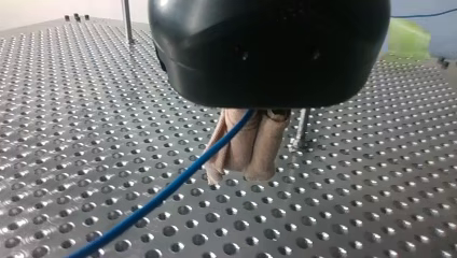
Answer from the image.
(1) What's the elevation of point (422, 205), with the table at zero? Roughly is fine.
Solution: Approx. 0 cm
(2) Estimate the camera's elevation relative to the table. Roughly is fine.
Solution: Approx. 16 cm
